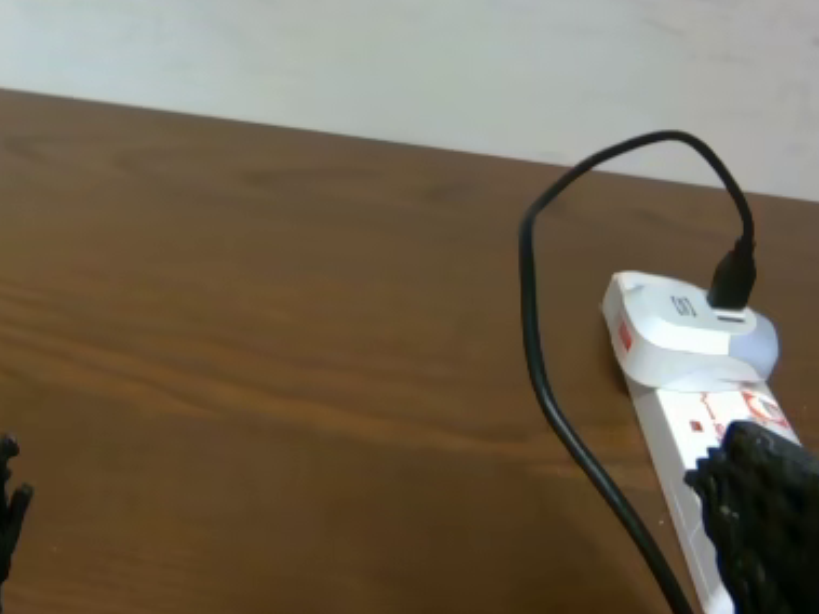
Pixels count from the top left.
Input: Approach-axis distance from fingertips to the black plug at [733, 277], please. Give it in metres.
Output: About 0.226 m
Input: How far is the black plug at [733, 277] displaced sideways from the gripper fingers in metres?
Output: Right by 0.185 m
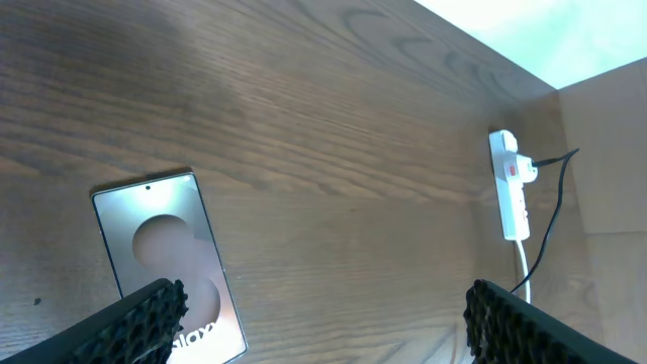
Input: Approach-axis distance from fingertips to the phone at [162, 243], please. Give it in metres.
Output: About 0.140 m
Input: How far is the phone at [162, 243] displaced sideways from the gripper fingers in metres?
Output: Left by 0.129 m
